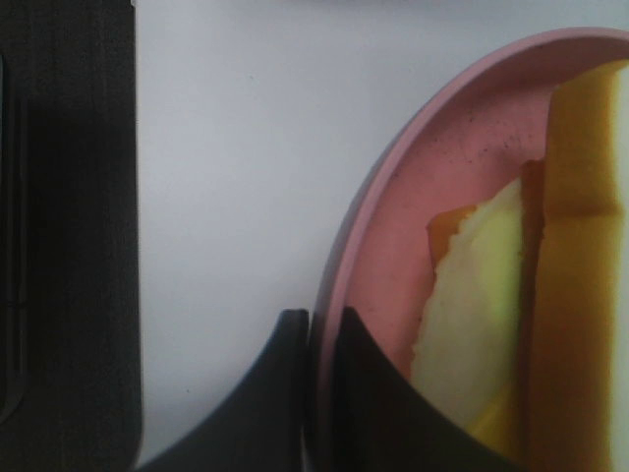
Input: Depth reading at the sandwich @ (472, 294) in metres?
Output: ~0.126 meters
Input: By how much does the camera's distance to the spot at (392, 203) exceed its distance to the spot at (588, 198) in metres?
Output: ~0.027 meters
Input: What's the as-the-crow-flies distance from the sandwich @ (472, 294) to the spot at (498, 213) in metres?
Output: ~0.022 meters
Input: Depth estimate for the spot at (329, 145), please. (in metres)
Output: ~0.278 meters
Input: Quick one: how much further out is the spot at (161, 38) than the spot at (498, 213) in metres?
Output: ~0.127 meters
